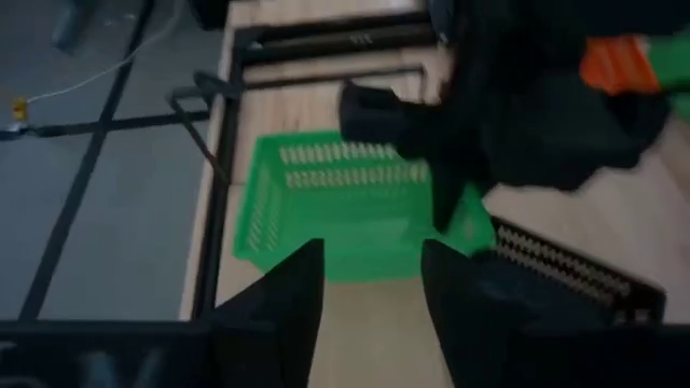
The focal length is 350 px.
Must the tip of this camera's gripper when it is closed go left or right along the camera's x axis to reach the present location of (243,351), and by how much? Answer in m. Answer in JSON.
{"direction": "left", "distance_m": 0.022}

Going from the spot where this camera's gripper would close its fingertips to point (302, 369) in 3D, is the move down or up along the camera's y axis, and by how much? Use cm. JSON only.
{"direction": "down", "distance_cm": 1.8}

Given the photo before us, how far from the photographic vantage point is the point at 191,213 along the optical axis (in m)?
1.395

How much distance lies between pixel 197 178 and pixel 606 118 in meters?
1.526

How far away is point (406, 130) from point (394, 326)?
6.98 inches

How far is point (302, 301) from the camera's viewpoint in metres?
0.072

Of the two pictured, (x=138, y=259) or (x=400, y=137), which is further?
(x=138, y=259)

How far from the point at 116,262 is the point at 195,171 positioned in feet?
1.514

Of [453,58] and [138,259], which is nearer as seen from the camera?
[453,58]

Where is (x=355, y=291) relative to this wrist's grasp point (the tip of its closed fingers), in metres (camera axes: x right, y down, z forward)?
(-0.003, 0.065, 0.203)

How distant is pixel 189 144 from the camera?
1.585 metres

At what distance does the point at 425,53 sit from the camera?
0.537 meters

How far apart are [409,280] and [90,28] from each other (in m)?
2.738

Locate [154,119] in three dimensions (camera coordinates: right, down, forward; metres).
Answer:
(-0.945, -0.383, 1.700)

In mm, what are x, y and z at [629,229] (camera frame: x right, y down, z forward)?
(304, 34, 372)

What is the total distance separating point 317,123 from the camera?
0.481m

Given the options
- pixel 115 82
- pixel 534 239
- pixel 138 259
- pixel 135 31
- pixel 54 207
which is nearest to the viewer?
pixel 534 239

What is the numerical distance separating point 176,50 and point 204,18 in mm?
237

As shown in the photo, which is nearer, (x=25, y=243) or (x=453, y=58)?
(x=453, y=58)

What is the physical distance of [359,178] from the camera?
0.335 meters

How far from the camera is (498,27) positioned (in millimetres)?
168

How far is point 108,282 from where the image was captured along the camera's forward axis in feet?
4.201

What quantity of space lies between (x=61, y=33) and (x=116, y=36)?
1.170 ft

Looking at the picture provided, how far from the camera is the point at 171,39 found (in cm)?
201.5

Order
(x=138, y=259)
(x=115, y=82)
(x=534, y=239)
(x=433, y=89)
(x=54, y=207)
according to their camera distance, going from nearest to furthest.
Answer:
(x=534, y=239) < (x=433, y=89) < (x=138, y=259) < (x=54, y=207) < (x=115, y=82)

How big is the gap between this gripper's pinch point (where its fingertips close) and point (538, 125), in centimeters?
11.3

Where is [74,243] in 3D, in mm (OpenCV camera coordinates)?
(-1088, 183, 1378)
